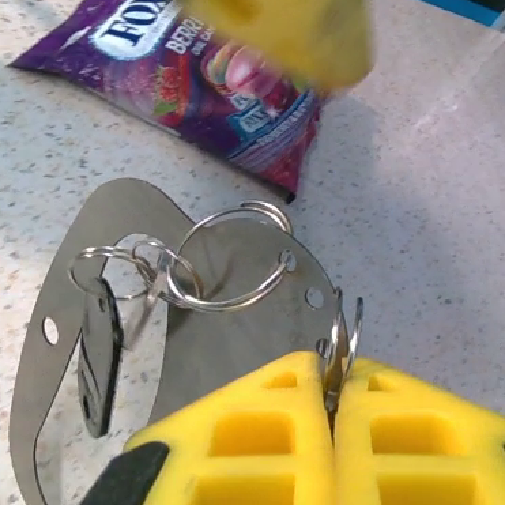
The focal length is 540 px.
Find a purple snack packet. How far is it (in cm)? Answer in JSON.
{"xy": [129, 45], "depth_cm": 29.3}
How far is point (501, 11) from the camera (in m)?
0.798
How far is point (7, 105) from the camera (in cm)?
26.1
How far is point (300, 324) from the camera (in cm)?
10.8
